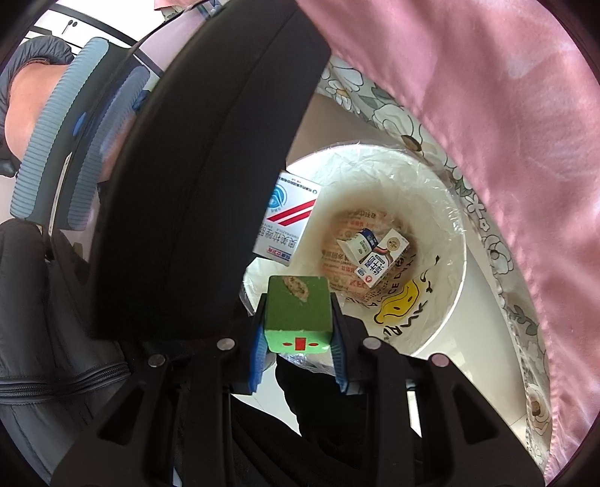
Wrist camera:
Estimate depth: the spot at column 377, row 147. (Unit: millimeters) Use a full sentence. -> In this image, the depth of the spot at column 377, row 147 is roughly 211 mm.
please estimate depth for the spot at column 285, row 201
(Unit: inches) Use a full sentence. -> Seen from the camera, the spot at column 285, row 201 lies at a depth of 5.4 in.
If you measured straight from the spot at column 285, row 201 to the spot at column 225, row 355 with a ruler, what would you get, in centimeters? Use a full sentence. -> The spot at column 285, row 201 and the spot at column 225, row 355 sit about 9.5 cm from each other.
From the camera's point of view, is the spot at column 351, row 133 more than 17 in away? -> Yep.
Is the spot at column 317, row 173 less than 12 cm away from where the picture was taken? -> Nope.
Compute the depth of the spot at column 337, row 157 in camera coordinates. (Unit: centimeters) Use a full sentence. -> Looking through the camera, the spot at column 337, row 157 is about 23.9 cm away.
